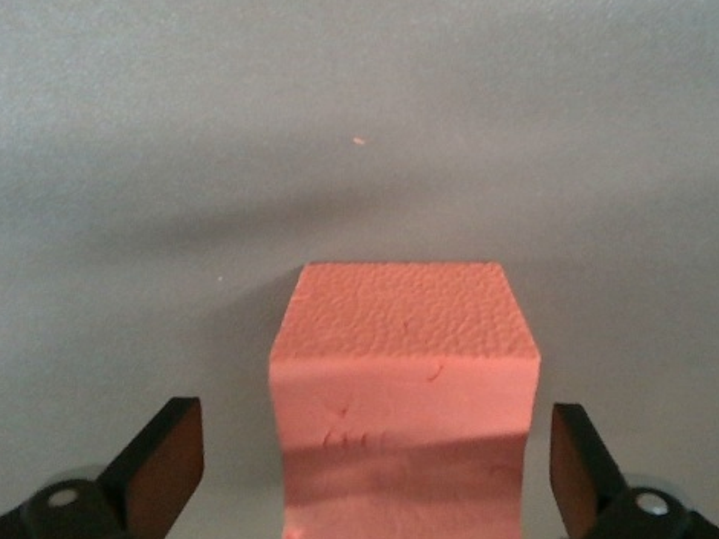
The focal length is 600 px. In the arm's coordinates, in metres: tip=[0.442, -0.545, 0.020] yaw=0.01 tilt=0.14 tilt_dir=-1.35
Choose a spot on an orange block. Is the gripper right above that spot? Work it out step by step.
Orange block: at (406, 412)
Spot straight below the gripper: (377, 436)
Gap right in the picture ≈ 0.008 m
Gap up in the picture ≈ 0.026 m
Picture right, in the arm's axes = (cos(yaw), sin(yaw)) = (cos(0.01), sin(0.01)) = (1.000, 0.010)
Picture up, in the arm's axes = (-sin(yaw), cos(yaw)) = (-0.010, 1.000)
Move = gap right × picture right + gap up × picture up = 0.008 × (1.000, 0.010) + 0.026 × (-0.010, 1.000) = (0.008, 0.026) m
New position = tip + move = (0.442, -0.545) + (0.008, 0.026) = (0.450, -0.519) m
Distance to move = √(0.008² + 0.026²) = 0.027 m
Lined up (within 0.02 m)? 0.027 ≥ 0.02, so no
